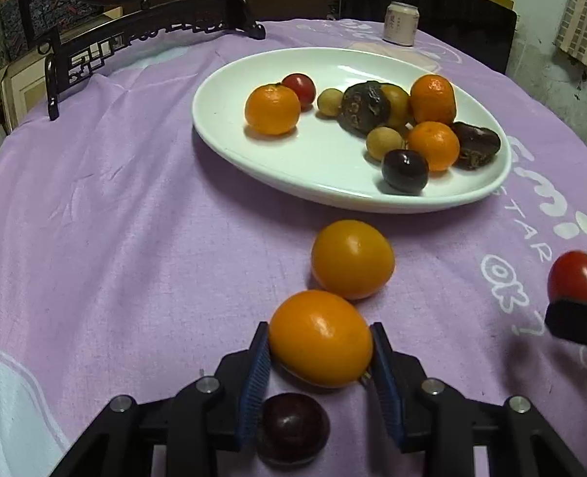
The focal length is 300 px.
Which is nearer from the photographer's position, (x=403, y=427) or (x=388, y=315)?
(x=403, y=427)

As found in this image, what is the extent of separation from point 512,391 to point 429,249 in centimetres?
9.3

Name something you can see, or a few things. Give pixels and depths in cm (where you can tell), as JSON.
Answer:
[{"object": "dark plum", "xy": [292, 428], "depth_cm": 7.8}, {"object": "orange fruit", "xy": [320, 337], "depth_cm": 9.6}, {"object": "white plate", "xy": [270, 163]}]

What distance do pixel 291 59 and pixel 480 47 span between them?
1449 mm

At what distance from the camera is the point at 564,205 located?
7.46 inches

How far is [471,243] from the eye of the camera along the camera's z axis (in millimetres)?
162

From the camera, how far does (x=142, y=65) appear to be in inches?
15.44

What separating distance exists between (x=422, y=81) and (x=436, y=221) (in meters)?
0.107

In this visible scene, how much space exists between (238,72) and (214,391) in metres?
0.264

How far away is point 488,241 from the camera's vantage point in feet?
0.534

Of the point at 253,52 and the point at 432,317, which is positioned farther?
the point at 253,52

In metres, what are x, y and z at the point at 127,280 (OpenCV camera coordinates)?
(-0.085, 0.020, 0.134)

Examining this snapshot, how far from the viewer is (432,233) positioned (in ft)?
0.546

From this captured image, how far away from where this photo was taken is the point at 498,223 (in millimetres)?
174

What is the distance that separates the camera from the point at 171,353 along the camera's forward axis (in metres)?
0.117

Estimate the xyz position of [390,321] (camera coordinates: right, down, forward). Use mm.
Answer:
(45, 39, 131)

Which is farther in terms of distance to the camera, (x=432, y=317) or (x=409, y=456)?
(x=432, y=317)

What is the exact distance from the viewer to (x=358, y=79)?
285 mm
